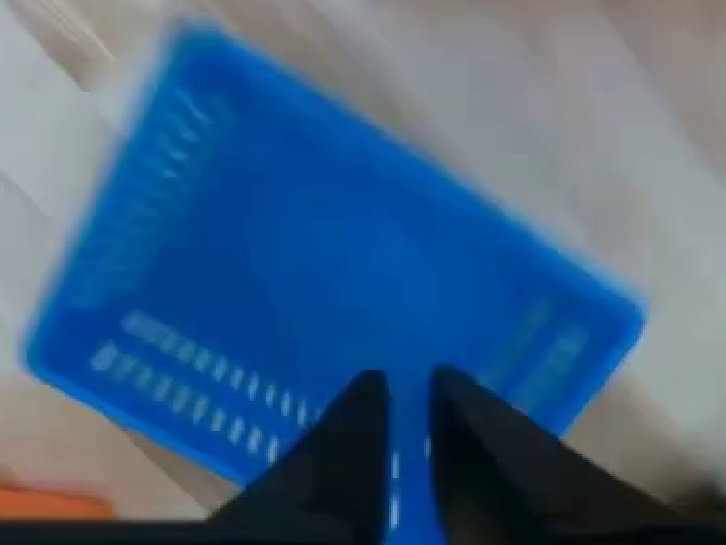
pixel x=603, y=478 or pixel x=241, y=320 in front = pixel x=603, y=478
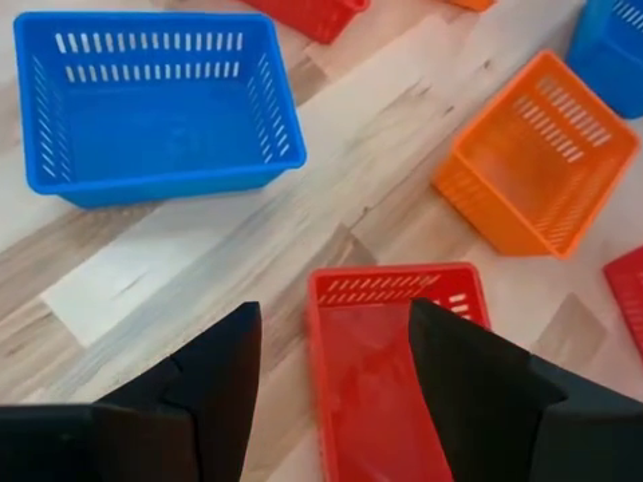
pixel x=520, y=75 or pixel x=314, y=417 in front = pixel x=314, y=417
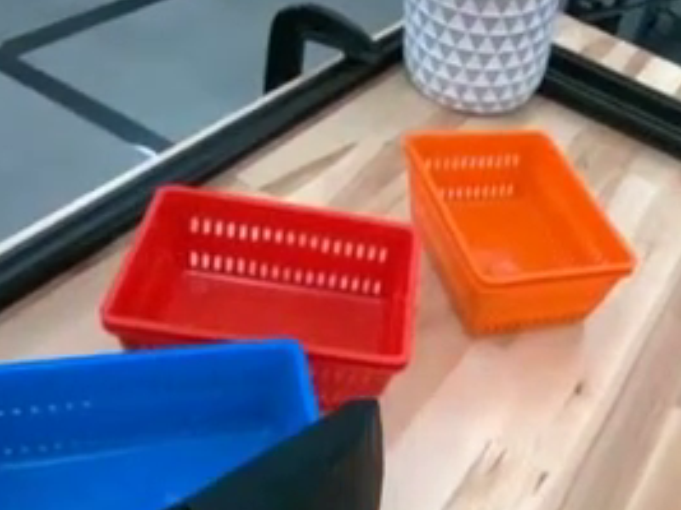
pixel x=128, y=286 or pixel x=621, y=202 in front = pixel x=128, y=286
